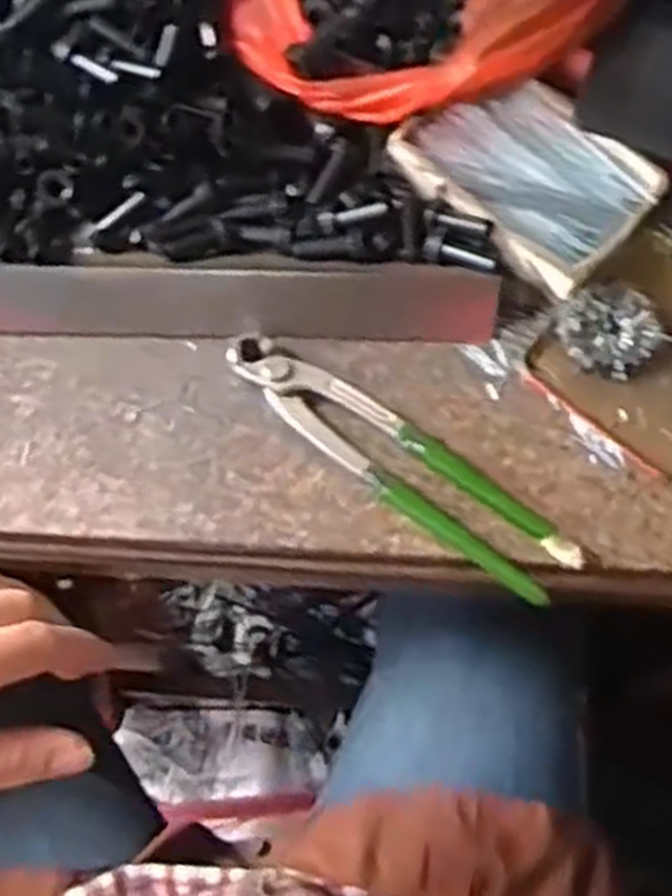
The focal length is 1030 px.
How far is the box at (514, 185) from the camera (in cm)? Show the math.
Opposite edges: (411, 119), (593, 270)
Physical span ≈ 12.7 cm
Span in pixels = √((593 − 411)² + (270 − 119)²) = 236 px
Distance = focal length × physical span / span in pixels = 1030 × 12.7 / 236 = 55.4 cm
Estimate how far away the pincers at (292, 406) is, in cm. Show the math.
Opposite edges: (224, 355), (548, 594)
Physical span ≈ 20.1 cm
Span in pixels = √((548 − 224)² + (594 − 355)²) = 403 px
Distance = focal length × physical span / span in pixels = 1030 × 20.1 / 403 = 51.4 cm
